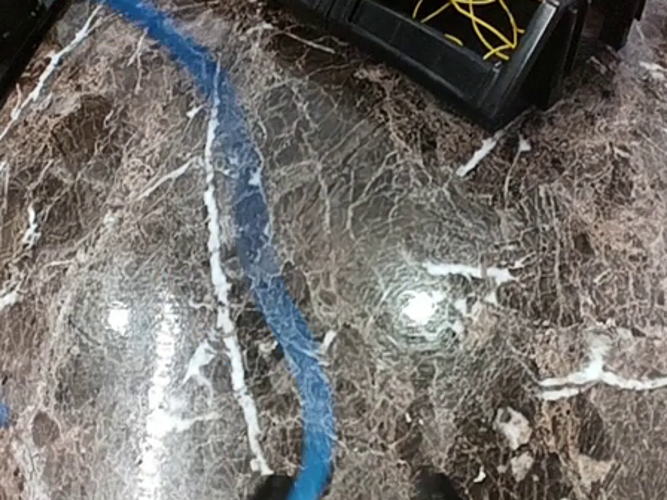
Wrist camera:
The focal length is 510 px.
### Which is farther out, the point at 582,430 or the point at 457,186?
point at 457,186

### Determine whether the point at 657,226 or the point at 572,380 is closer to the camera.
point at 572,380

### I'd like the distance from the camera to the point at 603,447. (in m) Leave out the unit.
0.169

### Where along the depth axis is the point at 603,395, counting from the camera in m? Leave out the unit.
0.179

